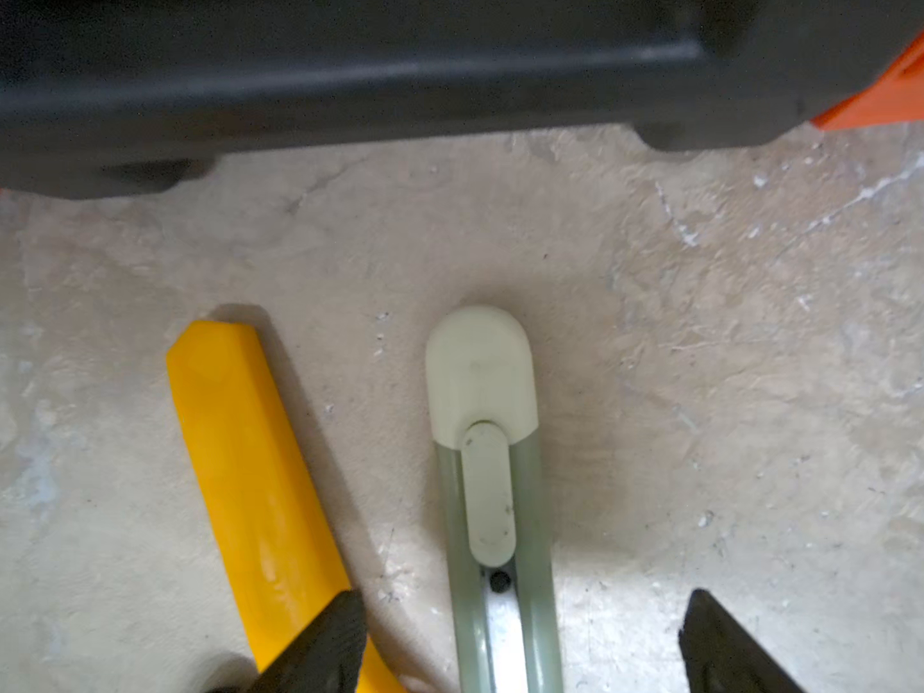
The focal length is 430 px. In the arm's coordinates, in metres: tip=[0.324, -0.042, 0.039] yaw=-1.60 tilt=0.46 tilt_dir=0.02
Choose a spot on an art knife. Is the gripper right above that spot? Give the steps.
Art knife: at (488, 475)
Where the gripper would land: (528, 586)
Error right in the image ≈ -0.010 m
Error up in the image ≈ 0.027 m
Image right, in the arm's axes = (cos(yaw), sin(yaw)) = (cos(-1.60), sin(-1.60)) = (-0.029, -1.000)
Image up, in the arm's axes = (-sin(yaw), cos(yaw)) = (1.000, -0.029)
Move = error right × image right + error up × image up = -0.010 × (-0.029, -1.000) + 0.027 × (1.000, -0.029) = (0.027, 0.009) m
Goal = tip + move = (0.324, -0.042) + (0.027, 0.009) = (0.351, -0.033) m
Length of the move = √(0.027² + 0.009²) = 0.028 m
Lined up (within 0.02 m)? 0.028 ≥ 0.02, so no
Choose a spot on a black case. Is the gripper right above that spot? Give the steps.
Black case: at (382, 75)
Where the gripper would land: (528, 586)
Error right in the image ≈ -0.023 m
Error up in the image ≈ 0.095 m
Image right, in the arm's axes = (cos(yaw), sin(yaw)) = (cos(-1.60), sin(-1.60)) = (-0.029, -1.000)
Image up, in the arm's axes = (-sin(yaw), cos(yaw)) = (1.000, -0.029)
Move = error right × image right + error up × image up = -0.023 × (-0.029, -1.000) + 0.095 × (1.000, -0.029) = (0.096, 0.020) m
Goal = tip + move = (0.324, -0.042) + (0.096, 0.020) = (0.420, -0.022) m
Length of the move = √(0.096² + 0.020²) = 0.098 m
Lined up (within 0.02 m)? 0.098 ≥ 0.02, so no
